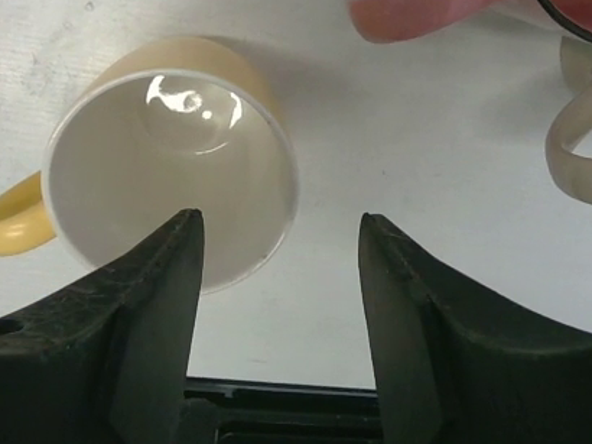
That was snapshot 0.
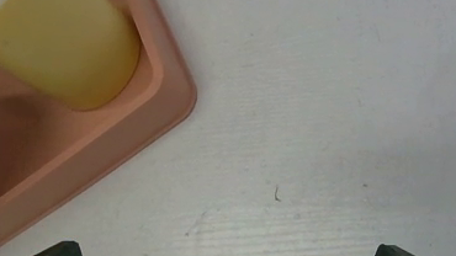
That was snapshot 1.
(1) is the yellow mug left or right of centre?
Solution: left
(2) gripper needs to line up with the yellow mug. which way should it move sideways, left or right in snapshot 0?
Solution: left
